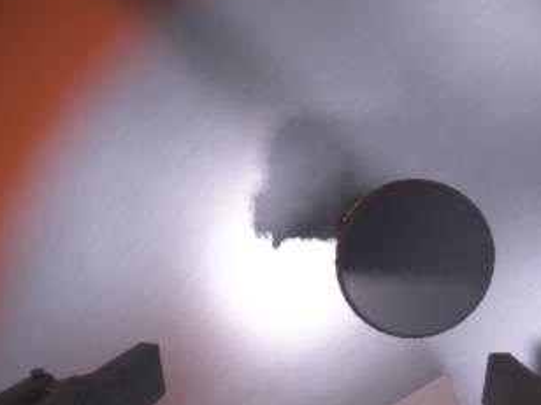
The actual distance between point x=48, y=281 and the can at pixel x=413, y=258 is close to 274 mm.
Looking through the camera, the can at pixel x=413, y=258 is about 173 mm away.
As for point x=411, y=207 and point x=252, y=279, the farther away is point x=252, y=279.
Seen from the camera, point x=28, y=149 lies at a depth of 267 mm.
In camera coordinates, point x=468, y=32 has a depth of 192 mm.
